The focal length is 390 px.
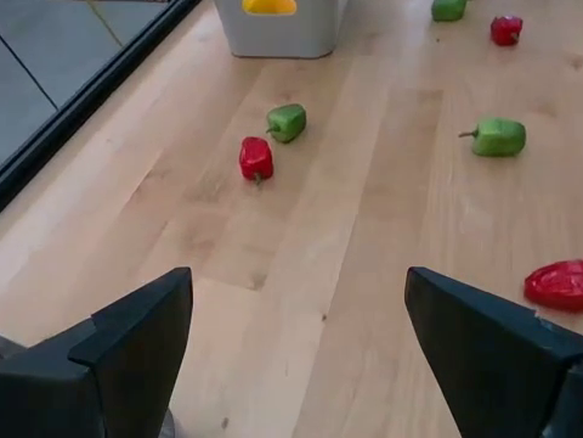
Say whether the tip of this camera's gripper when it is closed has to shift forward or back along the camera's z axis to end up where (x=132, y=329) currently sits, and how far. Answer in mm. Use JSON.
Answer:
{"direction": "back", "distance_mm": 41}

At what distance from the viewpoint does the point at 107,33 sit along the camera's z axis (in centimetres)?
255.2

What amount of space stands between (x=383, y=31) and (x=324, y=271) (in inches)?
13.26

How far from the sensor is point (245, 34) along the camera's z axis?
0.44 meters

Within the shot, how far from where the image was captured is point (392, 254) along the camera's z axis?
0.28 m

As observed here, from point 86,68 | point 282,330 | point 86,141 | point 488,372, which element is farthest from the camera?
point 86,68

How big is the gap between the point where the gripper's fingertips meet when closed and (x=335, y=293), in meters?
0.16

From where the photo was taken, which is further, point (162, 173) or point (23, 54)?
point (23, 54)

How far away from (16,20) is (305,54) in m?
3.46

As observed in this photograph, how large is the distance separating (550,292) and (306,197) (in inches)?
6.72

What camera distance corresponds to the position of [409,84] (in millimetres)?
400

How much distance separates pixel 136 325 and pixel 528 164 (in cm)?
33.7

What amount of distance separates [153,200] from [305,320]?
167mm

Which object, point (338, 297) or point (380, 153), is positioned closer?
point (338, 297)

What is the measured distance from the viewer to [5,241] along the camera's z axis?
12.22 inches

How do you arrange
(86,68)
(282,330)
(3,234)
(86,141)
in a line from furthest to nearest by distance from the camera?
(86,68), (86,141), (3,234), (282,330)

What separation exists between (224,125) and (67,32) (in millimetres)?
2955

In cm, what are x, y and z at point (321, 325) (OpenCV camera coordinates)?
(1.8, 6.7, 24.9)

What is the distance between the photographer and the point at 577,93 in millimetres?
372

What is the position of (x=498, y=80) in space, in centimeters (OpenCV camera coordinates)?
(19.8, -13.3, 39.2)

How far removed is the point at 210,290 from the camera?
0.27 meters

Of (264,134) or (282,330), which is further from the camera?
(264,134)

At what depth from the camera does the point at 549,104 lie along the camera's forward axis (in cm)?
36.5

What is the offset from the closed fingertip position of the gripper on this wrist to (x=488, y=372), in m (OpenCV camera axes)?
(0.034, 0.008, -0.034)

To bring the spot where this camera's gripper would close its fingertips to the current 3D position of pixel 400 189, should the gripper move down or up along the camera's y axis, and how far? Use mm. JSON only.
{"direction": "up", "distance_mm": 44}

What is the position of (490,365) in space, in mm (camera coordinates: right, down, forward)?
(37, 27, 75)

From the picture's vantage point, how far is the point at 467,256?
0.27m
